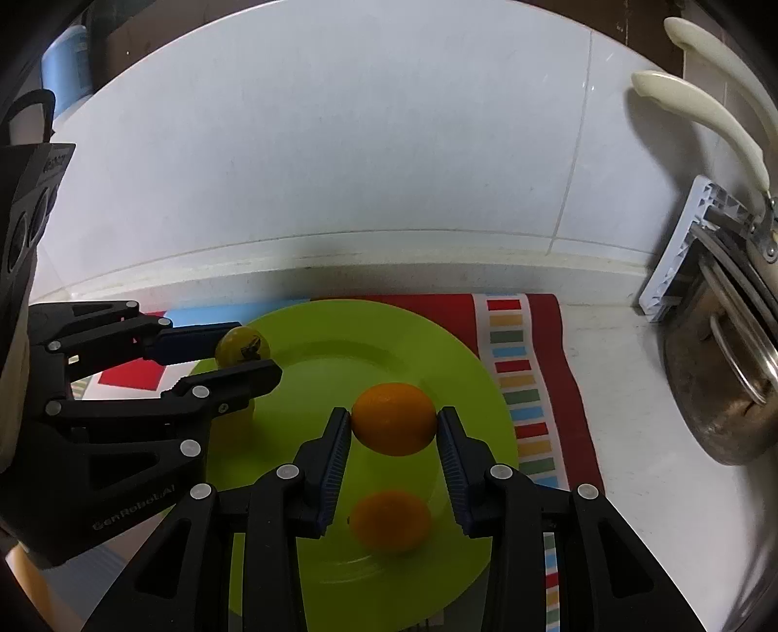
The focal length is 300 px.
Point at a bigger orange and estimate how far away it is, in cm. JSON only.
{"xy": [393, 417], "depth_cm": 10.8}
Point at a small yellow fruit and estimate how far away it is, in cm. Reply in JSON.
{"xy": [241, 343], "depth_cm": 13.2}
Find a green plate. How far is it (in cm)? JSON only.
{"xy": [333, 349], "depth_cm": 20.7}
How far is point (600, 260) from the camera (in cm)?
22.3
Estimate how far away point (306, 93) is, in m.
0.134
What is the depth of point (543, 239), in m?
0.219
